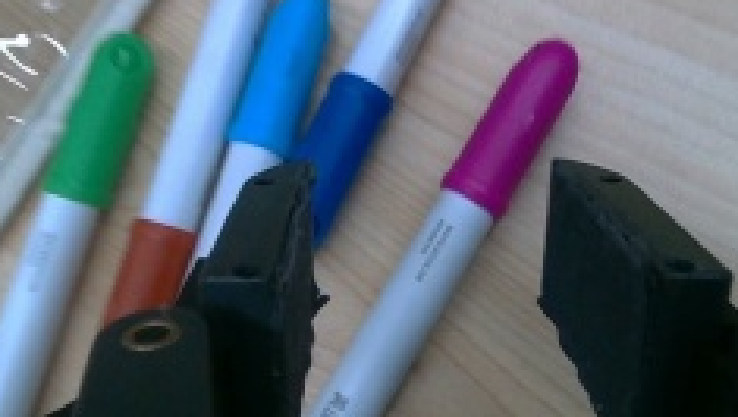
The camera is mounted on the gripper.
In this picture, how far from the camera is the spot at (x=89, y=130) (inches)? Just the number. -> 6.9
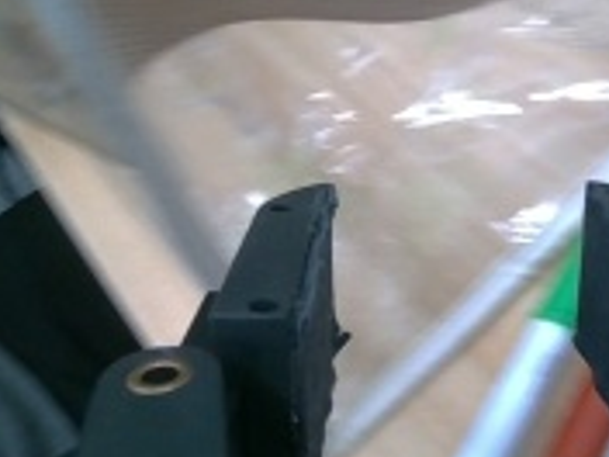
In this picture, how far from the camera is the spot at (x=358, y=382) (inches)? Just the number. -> 10.1
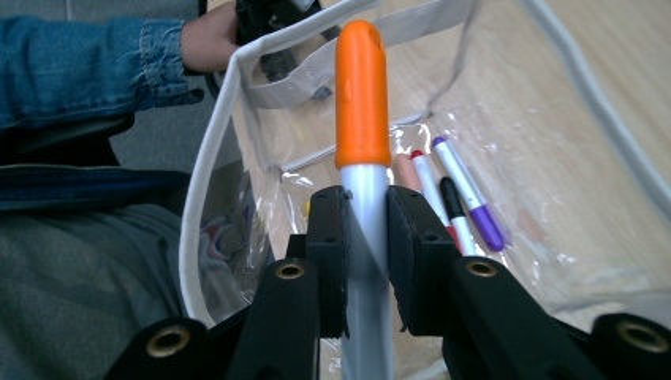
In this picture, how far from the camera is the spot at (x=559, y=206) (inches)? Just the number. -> 14.2
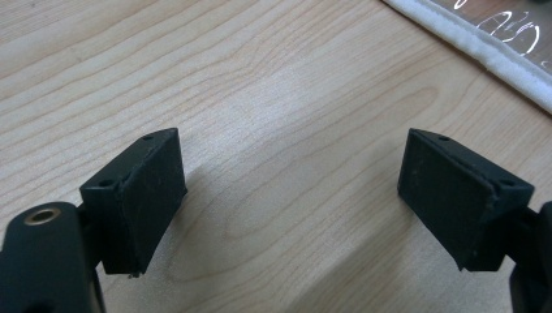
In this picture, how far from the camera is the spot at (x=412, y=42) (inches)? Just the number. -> 5.2
